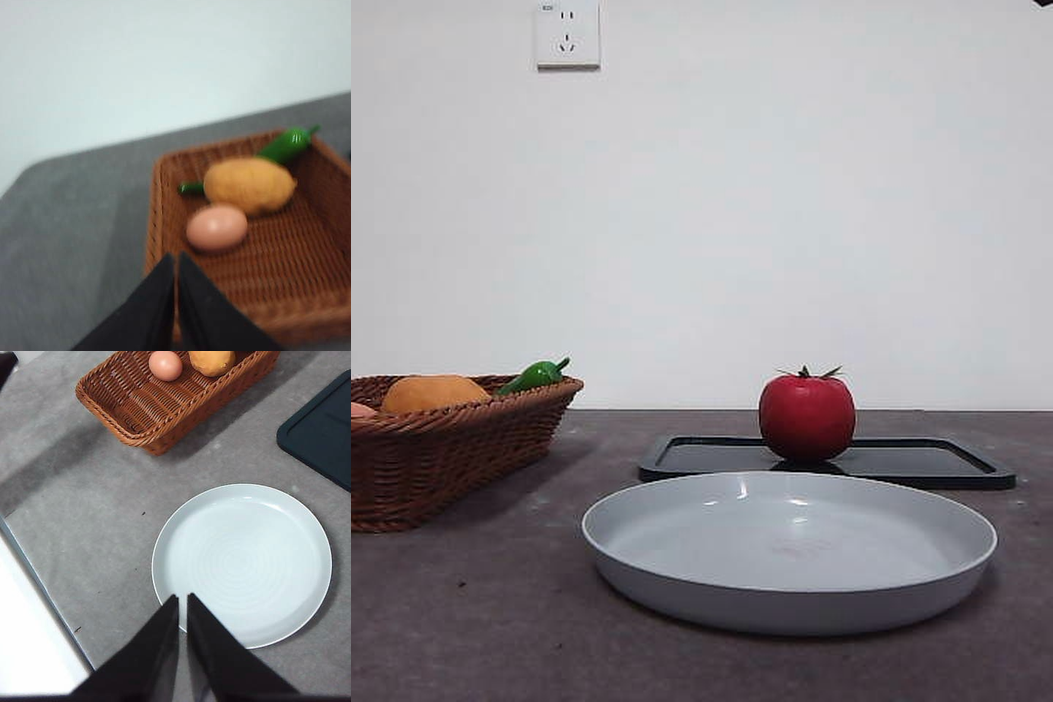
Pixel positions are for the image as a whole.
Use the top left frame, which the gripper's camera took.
What's the range from the camera to the basket at (324, 225)?
[A] 13.4 inches
[B] 5.5 inches
[C] 21.0 inches
[D] 8.6 inches
[A] 13.4 inches
Could you tell me whether the egg at (217, 227) would fit into a gap 0.93 inches wide?
[A] No
[B] Yes
[A] No
Work out whether the egg at (217, 227) or the green pepper at (290, 144) is the more distant one.
[A] the egg
[B] the green pepper
[B] the green pepper
